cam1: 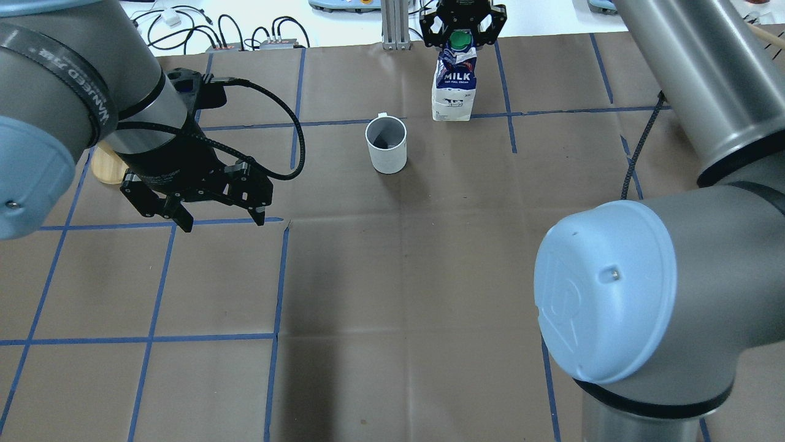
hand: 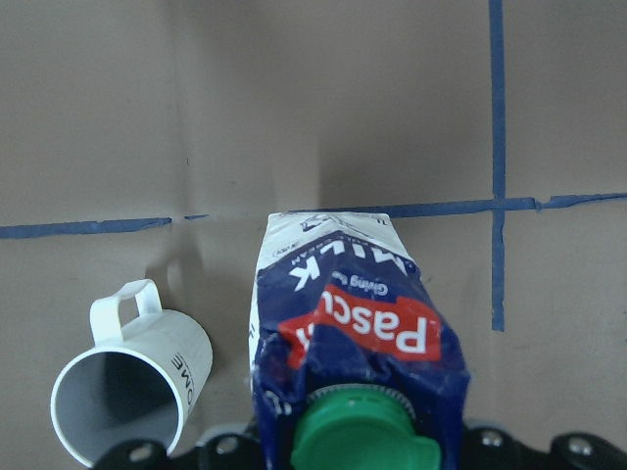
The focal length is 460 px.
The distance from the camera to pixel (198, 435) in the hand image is 38.1 centimeters.
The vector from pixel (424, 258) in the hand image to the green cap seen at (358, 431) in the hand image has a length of 26.5 centimeters.
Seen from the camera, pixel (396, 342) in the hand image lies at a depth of 12.7 centimeters.
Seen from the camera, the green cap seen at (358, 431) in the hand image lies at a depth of 11.1 centimeters.
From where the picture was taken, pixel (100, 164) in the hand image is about 34.9 centimeters away.
